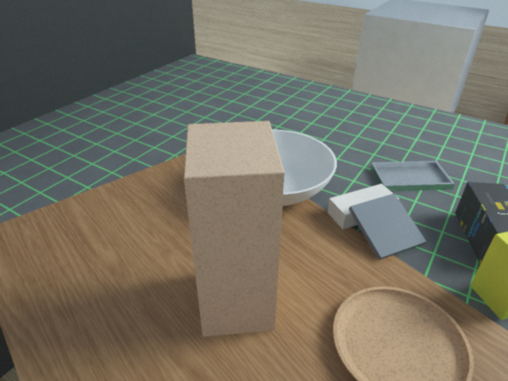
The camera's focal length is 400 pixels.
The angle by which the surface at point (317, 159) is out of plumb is 33 deg.
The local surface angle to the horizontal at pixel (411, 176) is 0 deg.
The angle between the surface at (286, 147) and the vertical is 34 deg.
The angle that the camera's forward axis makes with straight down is 54 deg.
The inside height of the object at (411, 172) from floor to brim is 0.8 cm.
